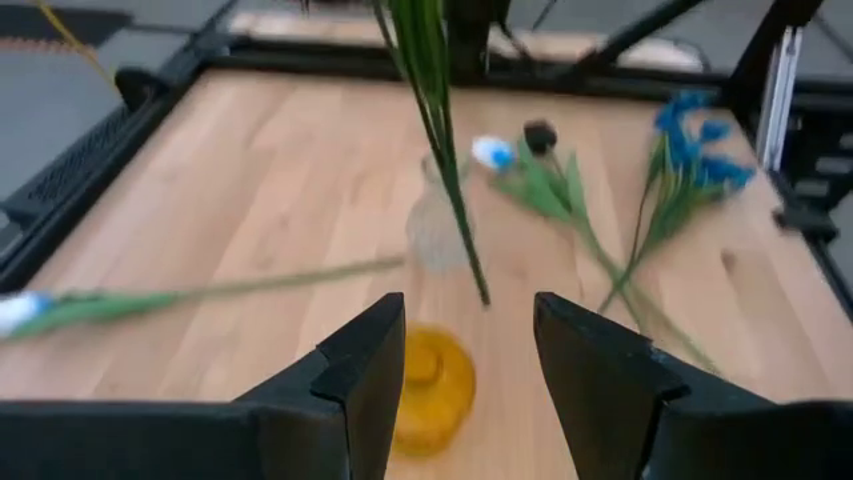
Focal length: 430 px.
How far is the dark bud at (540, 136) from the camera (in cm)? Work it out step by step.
True size ≈ 3.9 cm
Endpoints: (530, 122), (549, 149)
Size in the image = √((549 - 530)² + (149 - 122)²) = 33 px
Depth = focal length × true size / size in the image = 430 × 3.9 / 33 = 50.8 cm
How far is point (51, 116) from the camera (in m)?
1.991
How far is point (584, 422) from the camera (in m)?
0.079
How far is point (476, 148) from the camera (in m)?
0.478
